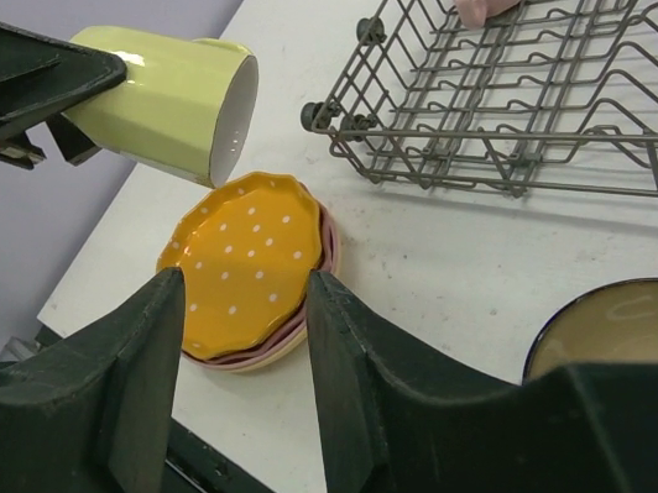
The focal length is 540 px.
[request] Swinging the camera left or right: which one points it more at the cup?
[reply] Left
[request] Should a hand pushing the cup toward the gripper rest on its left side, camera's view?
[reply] Yes
